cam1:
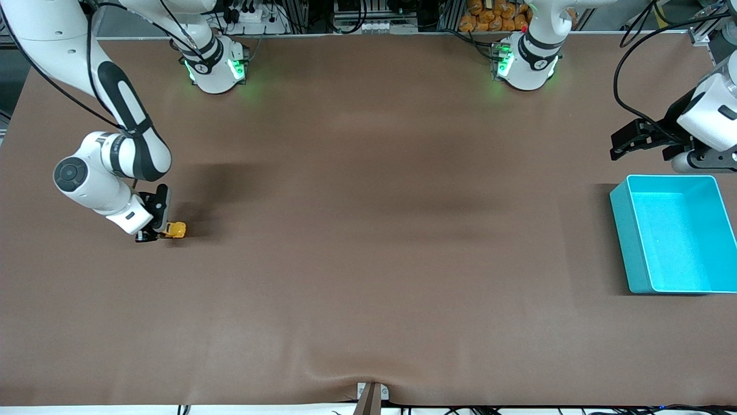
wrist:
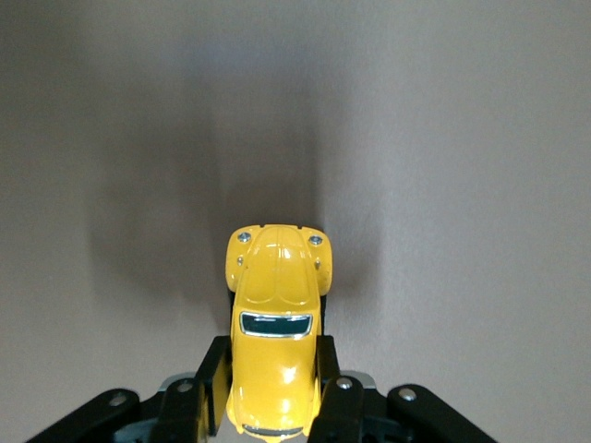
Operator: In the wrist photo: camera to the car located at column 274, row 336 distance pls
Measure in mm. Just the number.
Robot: 136
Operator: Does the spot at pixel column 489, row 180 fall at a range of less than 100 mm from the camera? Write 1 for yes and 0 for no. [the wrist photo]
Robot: 0
